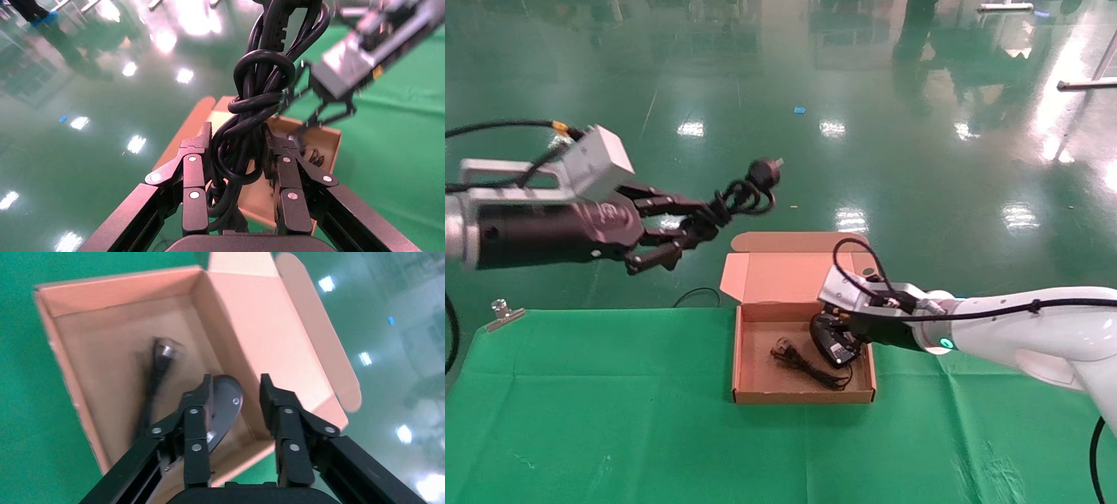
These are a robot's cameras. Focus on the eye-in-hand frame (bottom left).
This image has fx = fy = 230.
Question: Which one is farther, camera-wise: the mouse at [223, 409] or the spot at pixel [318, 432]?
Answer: mouse at [223, 409]

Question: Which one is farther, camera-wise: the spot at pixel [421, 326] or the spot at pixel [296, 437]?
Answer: spot at pixel [421, 326]

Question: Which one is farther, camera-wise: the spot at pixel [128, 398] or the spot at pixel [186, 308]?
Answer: spot at pixel [186, 308]

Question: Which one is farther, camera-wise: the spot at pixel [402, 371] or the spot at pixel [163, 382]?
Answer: spot at pixel [402, 371]

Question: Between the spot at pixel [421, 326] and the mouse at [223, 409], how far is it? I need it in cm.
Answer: 70.8

